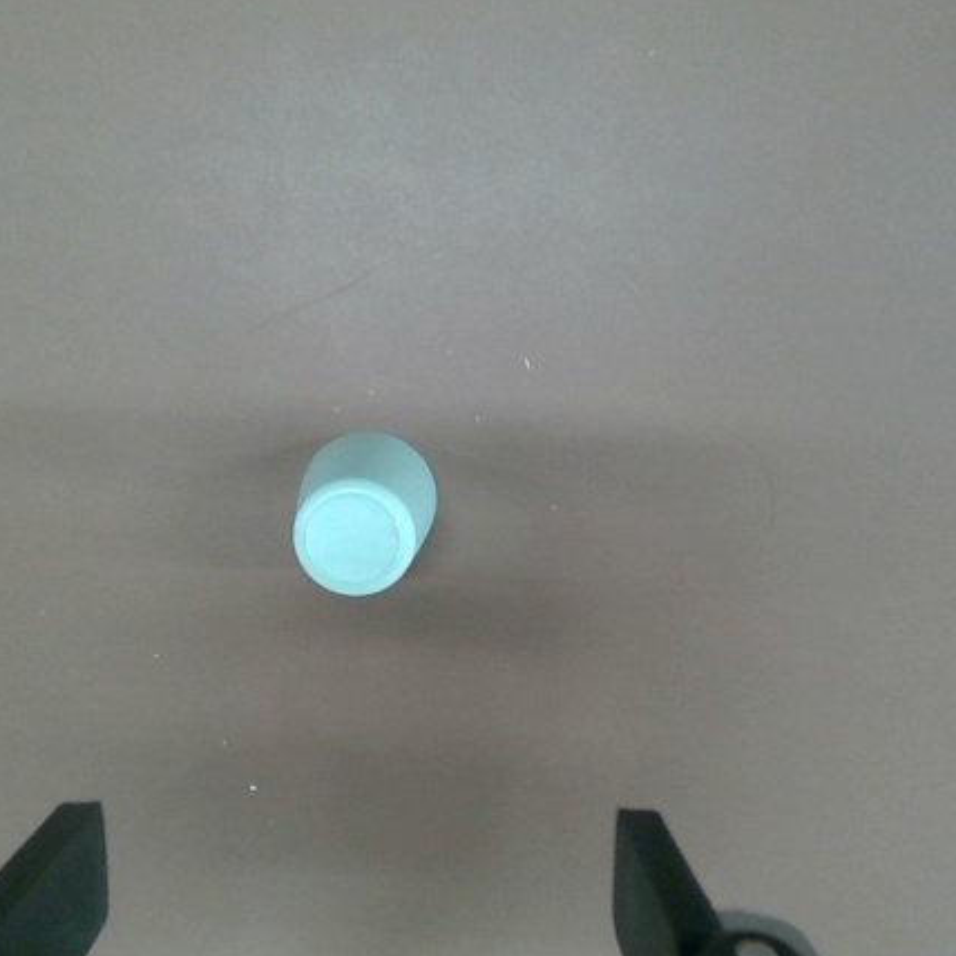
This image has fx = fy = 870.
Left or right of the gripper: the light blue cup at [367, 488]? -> Left.
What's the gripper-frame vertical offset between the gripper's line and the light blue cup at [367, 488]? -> Up by 4.5 centimetres.
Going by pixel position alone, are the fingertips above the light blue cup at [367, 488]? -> No.
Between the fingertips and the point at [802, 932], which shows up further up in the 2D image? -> The fingertips.
